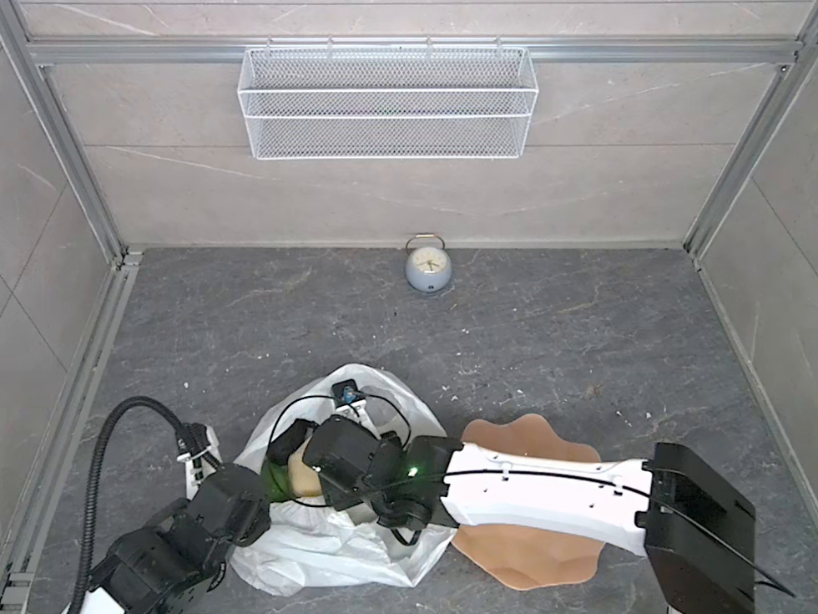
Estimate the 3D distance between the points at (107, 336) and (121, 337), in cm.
4.8
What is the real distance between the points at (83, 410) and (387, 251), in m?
0.621
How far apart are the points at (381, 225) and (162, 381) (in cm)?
51.1
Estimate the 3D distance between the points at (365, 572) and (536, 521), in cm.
23.3
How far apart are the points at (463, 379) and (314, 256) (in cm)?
39.7
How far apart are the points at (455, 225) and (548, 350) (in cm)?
31.8
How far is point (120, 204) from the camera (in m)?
1.187
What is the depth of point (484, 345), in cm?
108.1
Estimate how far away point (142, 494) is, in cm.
90.5
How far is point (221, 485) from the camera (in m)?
0.589
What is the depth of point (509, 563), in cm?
81.6
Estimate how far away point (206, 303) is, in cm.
114.8
